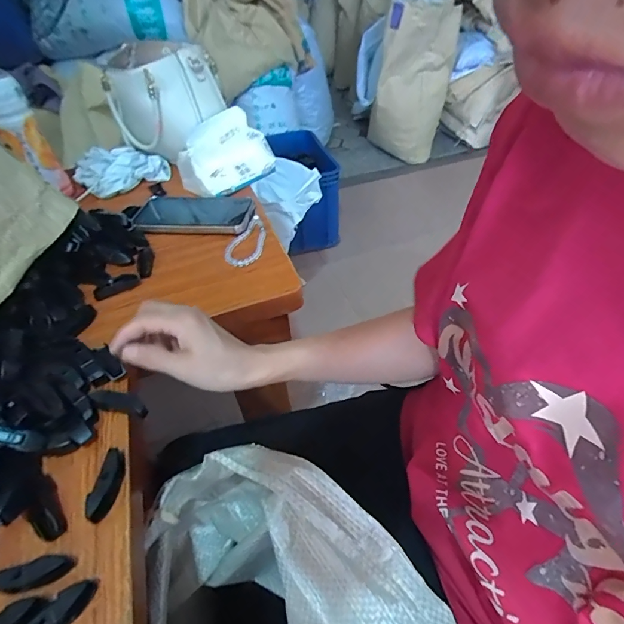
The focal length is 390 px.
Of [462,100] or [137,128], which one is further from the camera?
[462,100]

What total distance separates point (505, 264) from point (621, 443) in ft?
0.326

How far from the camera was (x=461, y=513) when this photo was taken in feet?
0.960

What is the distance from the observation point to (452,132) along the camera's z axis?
6.271ft

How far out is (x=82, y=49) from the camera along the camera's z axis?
140.0cm

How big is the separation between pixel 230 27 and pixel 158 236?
130.9cm

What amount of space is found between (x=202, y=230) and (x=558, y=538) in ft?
1.636

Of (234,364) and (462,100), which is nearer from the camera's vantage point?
(234,364)

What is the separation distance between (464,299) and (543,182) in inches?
3.27

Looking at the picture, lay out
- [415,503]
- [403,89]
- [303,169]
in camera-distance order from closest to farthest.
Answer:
[415,503] < [303,169] < [403,89]

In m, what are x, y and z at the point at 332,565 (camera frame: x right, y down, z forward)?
(0.016, 0.197, 0.305)

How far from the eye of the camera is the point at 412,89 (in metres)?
1.741

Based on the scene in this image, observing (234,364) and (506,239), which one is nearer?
(506,239)

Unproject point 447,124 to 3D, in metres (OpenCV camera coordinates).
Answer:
(0.651, -0.904, 1.894)

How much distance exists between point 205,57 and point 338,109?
2.157m

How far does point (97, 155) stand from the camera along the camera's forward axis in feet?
2.249

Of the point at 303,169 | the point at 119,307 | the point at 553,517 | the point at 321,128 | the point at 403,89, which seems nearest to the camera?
the point at 553,517

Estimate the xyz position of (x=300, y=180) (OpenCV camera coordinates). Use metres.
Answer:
(-0.032, -0.359, 1.078)

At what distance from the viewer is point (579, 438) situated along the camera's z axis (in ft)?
0.624

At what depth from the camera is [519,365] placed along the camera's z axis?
205 millimetres

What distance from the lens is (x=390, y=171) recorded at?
1915mm

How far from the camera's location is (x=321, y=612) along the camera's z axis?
0.935 ft

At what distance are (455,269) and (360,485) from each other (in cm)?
31.5
